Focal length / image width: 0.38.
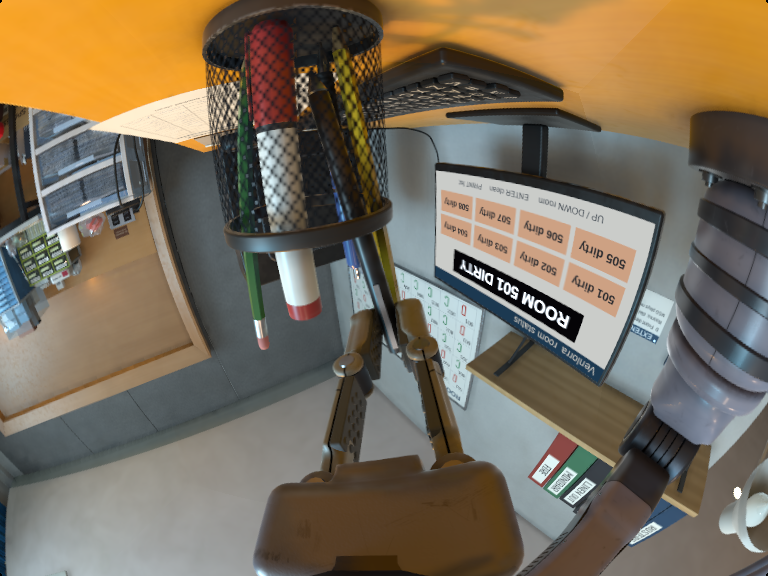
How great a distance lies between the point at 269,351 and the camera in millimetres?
2215

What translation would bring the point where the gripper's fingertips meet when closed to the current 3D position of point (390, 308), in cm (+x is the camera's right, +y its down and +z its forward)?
(0.1, -1.2, 0.7)

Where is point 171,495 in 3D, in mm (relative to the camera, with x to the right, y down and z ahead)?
(-1516, 1480, 1270)

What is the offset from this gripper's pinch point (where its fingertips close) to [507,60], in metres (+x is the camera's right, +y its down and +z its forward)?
(0.080, -0.174, 0.010)

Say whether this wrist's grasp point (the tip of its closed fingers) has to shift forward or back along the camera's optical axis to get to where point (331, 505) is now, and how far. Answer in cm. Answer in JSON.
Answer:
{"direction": "back", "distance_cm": 8.2}

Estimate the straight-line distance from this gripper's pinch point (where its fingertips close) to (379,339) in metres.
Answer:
0.007

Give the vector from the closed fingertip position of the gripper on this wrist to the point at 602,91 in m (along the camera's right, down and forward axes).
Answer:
(0.182, -0.188, 0.025)

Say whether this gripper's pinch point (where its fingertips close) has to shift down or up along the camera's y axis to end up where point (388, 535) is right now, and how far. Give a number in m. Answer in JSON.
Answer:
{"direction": "down", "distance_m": 0.022}

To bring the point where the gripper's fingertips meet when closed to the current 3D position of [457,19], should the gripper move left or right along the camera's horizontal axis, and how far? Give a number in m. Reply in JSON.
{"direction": "right", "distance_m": 0.031}

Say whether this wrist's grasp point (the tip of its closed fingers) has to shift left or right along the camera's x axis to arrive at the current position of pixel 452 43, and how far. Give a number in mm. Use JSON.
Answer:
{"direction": "right", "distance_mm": 37}

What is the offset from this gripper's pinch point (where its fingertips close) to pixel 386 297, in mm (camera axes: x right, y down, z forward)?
(-1, -17, 5)

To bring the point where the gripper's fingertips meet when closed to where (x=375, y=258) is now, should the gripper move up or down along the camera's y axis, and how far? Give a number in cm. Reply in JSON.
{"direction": "up", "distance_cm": 3.5}

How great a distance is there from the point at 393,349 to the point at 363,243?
0.054 meters

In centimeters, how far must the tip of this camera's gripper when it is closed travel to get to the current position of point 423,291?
126.7

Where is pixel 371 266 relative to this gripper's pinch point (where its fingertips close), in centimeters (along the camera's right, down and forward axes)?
(-0.8, -3.1, -0.1)

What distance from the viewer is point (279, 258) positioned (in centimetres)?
12.0

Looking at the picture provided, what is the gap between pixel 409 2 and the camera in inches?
2.92

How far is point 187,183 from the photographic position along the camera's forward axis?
1418 mm
